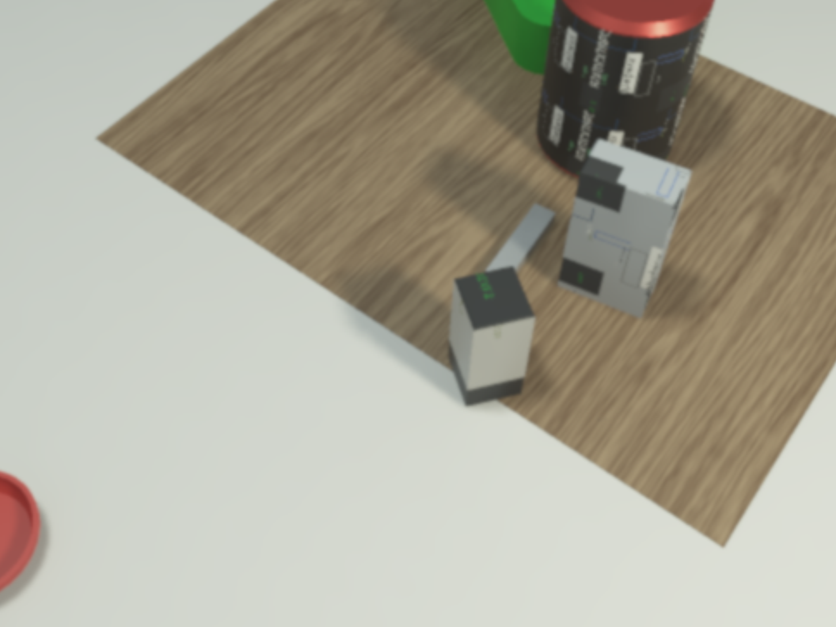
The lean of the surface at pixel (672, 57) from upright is 0°.
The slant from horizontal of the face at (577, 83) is 90°.
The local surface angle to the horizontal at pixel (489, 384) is 90°.
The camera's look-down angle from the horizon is 56°.
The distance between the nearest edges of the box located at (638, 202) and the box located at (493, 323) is 2 in.
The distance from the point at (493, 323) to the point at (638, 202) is 3 in.
